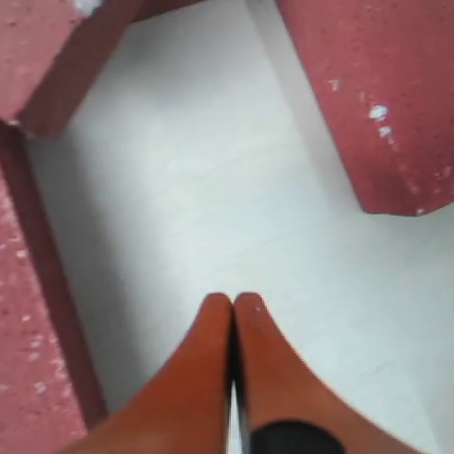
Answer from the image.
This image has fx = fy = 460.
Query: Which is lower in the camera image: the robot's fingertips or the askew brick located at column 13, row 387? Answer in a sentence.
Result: The askew brick located at column 13, row 387 is lower in the camera image.
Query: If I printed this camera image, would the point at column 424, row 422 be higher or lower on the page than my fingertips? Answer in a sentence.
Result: The point at column 424, row 422 is lower in the camera image.
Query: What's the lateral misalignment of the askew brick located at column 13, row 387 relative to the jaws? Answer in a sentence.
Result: With respect to the gripper tips, the lateral displacement of the askew brick located at column 13, row 387 is 73 millimeters left.
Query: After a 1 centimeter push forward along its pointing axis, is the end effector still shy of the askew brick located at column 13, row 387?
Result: yes
